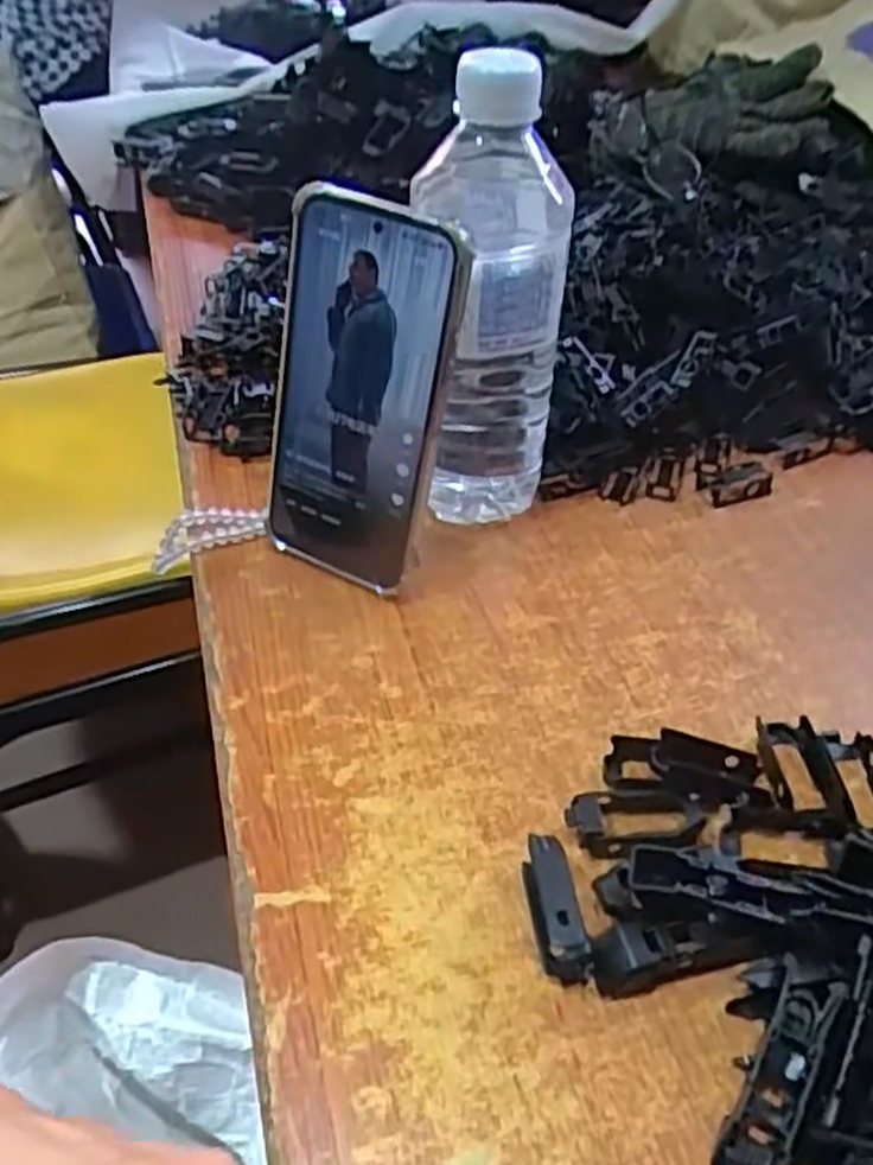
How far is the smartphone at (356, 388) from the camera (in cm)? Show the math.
Edge pixels: (388, 202), (327, 571)
Physical size across the view: about 16.8 cm
Apparent size = sqrt((388 - 327)^2 + (571 - 202)^2) = 374 px
Focal length: about 930 px
Distance from the camera = focal length * physical size / apparent size = 930 * 16.8 / 374 = 41.8 cm
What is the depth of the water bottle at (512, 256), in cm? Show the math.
Edge pixels: (493, 46), (493, 521)
Physical size across the view: about 22.0 cm
Apparent size = 521 - 46 = 475 px
Distance from the camera = focal length * physical size / apparent size = 930 * 22.0 / 475 = 43.1 cm
